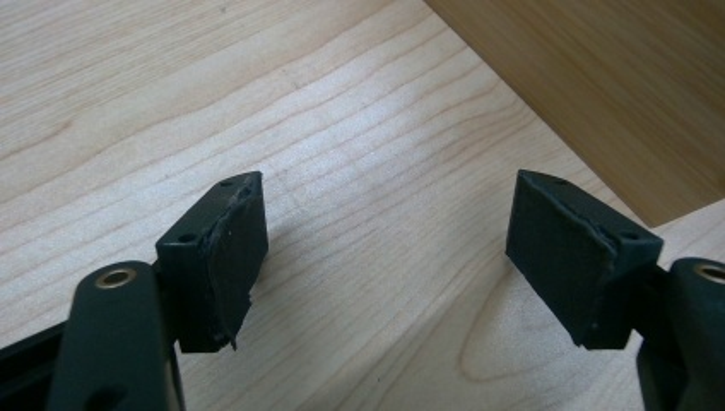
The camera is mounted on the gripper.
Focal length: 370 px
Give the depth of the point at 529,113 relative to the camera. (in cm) approximately 12.4 cm
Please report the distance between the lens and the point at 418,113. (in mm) approximately 123 mm
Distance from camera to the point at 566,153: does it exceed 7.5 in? no
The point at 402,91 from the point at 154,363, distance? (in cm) approximately 10.7 cm
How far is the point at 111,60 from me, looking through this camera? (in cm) approximately 12.9 cm
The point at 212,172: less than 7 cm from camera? no
